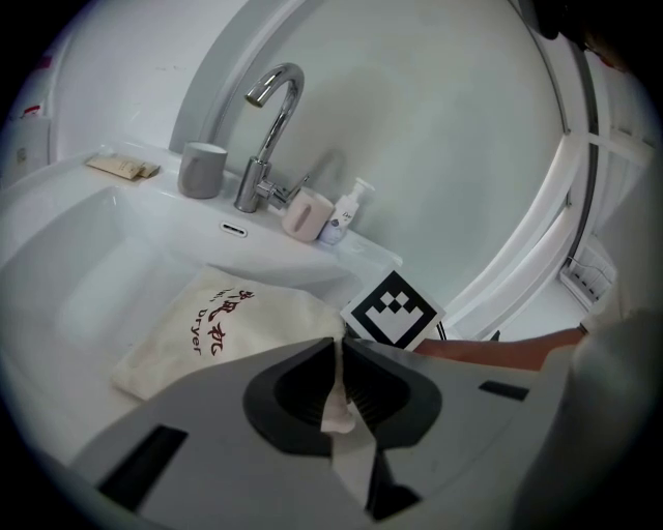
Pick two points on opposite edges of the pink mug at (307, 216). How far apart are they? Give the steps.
True size ≈ 7.8 cm
Opposite edges: (289, 205), (323, 226)
Apparent size = sqrt((323 - 289)^2 + (226 - 205)^2) = 40 px
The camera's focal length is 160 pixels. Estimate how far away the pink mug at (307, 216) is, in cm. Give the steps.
Distance from the camera = focal length * true size / apparent size = 160 * 7.8 / 40 = 31.2 cm
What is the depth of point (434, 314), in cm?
10.3
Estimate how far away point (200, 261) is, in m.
0.268
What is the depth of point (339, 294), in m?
0.389
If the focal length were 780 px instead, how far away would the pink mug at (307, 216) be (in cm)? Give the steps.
Distance from the camera = focal length * true size / apparent size = 780 * 7.8 / 40 = 152.1 cm
